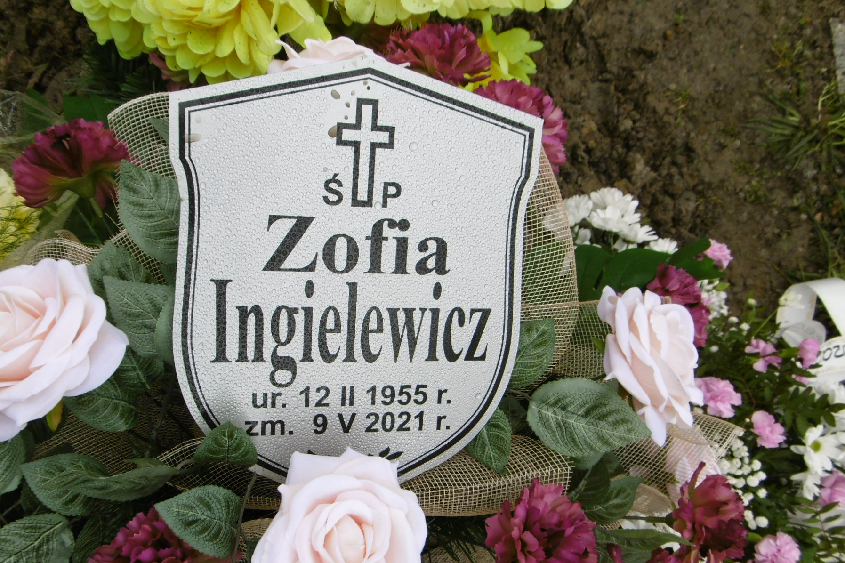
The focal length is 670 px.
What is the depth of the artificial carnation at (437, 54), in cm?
47.5
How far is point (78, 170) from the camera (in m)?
0.428
